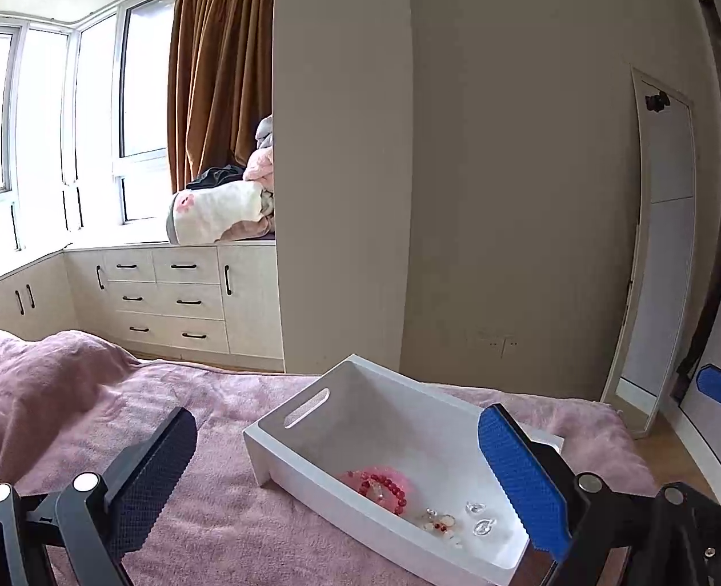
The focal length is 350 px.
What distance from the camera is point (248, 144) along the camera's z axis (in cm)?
160.1

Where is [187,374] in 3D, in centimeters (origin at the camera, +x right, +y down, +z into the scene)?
(-30.3, 14.2, 55.1)

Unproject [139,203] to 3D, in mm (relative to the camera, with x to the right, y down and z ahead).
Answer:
(-1480, -632, 1985)

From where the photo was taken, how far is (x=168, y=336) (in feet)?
5.049

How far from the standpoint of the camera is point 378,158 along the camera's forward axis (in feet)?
2.879

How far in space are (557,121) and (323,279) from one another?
35.34 inches

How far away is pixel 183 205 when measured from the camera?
1294 millimetres

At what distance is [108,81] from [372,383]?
8.798 ft

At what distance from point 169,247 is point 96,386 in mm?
1046

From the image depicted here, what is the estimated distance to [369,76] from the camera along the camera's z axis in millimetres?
798

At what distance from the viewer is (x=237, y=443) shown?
418mm

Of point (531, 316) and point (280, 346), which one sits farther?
point (280, 346)

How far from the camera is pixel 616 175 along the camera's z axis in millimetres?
905

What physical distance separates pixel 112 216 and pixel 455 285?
2303 millimetres

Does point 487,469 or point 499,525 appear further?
point 487,469

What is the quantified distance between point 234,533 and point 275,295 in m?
1.156

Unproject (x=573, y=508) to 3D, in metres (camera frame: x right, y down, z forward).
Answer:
(0.053, 0.051, 0.062)

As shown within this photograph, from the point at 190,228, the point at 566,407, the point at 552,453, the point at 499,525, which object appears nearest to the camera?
the point at 552,453

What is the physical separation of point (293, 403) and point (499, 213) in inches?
34.83

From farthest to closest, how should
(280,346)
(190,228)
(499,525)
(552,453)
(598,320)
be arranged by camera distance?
(280,346)
(190,228)
(598,320)
(499,525)
(552,453)

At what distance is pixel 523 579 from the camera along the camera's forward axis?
0.236 metres

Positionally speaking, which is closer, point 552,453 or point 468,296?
point 552,453

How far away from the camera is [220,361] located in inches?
61.43
